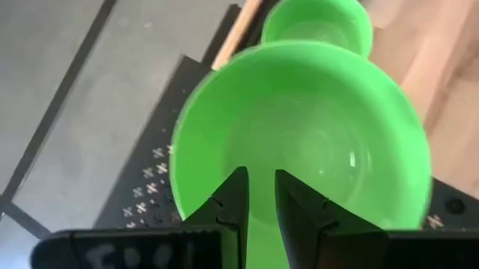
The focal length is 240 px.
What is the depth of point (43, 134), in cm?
135.4
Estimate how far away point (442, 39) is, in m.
0.29
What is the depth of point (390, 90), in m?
0.11
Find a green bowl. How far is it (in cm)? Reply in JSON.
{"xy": [300, 110], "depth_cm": 14.4}
